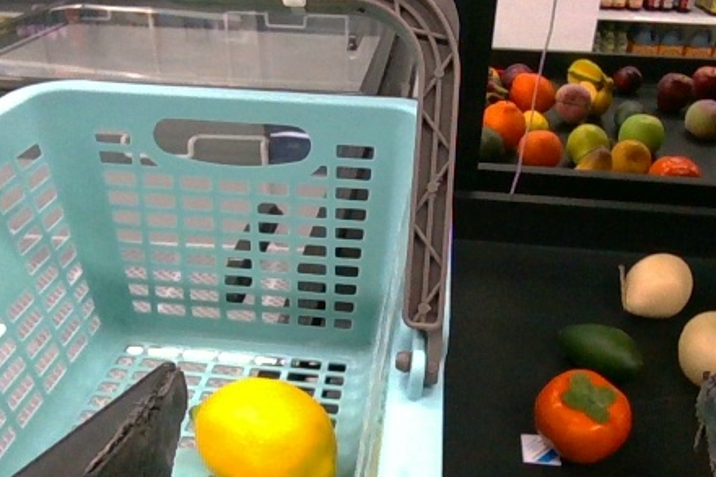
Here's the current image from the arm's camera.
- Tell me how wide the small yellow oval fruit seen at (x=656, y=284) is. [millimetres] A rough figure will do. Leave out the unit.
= 82
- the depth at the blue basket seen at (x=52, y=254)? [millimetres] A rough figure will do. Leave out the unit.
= 431
